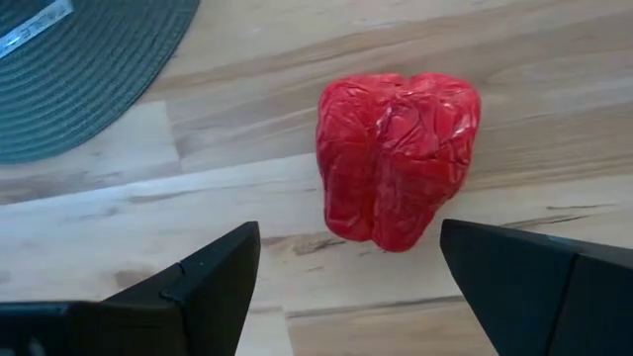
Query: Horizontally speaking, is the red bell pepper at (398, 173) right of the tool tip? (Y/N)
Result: Y
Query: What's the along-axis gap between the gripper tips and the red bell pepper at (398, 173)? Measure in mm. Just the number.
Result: 7
